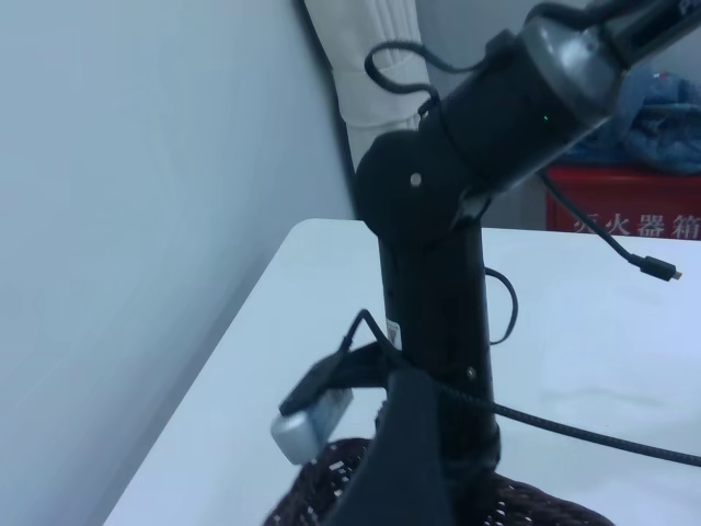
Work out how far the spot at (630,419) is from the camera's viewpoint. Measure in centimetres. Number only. 69.5
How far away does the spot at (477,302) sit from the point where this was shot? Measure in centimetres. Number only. 41.0
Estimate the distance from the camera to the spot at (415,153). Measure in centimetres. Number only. 36.3
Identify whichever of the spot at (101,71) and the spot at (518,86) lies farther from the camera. spot at (101,71)
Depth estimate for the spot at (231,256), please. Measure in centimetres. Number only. 107.2
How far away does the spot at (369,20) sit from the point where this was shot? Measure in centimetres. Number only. 123.0
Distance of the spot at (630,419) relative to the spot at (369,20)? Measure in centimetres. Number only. 85.2
